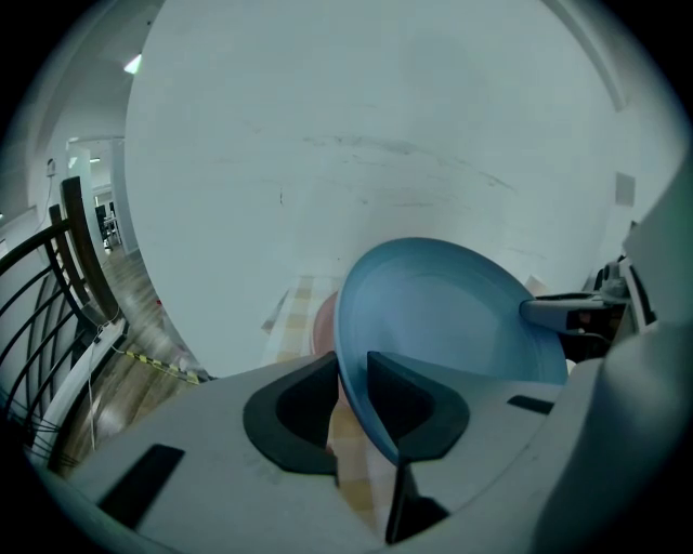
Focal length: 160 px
Is the pink plate at (323, 325) in front of the spot at (363, 220), as seen from the camera? yes
Is the spot at (230, 329) less than 900 millimeters away from where the picture was taken? yes
At what distance from the camera does the spot at (432, 167) appear? 263 millimeters
camera to the spot at (383, 329) distance pls 136 millimeters
How far does the camera sit from the spot at (445, 136)? 231 millimeters
What is the depth value of the spot at (204, 337)? 473 millimeters
